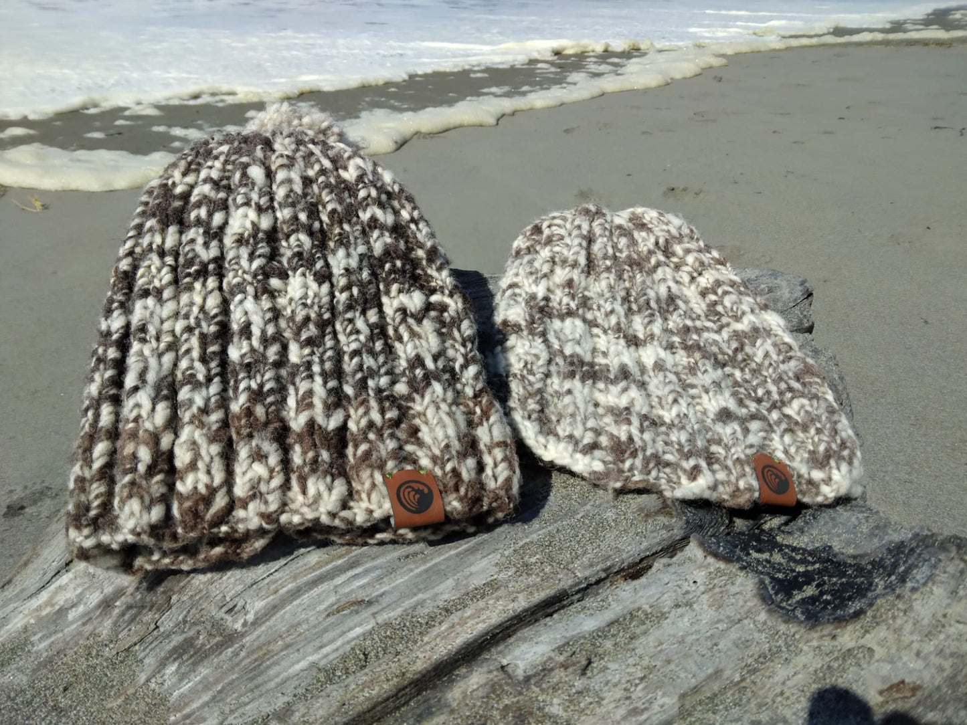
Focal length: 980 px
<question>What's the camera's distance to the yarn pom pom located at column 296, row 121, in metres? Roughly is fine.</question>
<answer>About 0.61 metres.</answer>
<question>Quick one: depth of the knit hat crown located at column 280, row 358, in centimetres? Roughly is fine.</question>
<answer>51 centimetres from the camera.</answer>
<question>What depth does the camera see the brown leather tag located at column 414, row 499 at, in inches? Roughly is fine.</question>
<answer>That's 20 inches.</answer>
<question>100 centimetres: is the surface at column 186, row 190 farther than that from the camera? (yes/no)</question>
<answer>No</answer>
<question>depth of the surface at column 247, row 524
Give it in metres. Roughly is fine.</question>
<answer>It's about 0.48 metres away.</answer>
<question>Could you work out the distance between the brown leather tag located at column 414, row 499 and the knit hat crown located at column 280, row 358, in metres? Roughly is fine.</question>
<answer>I'd say 0.10 metres.</answer>
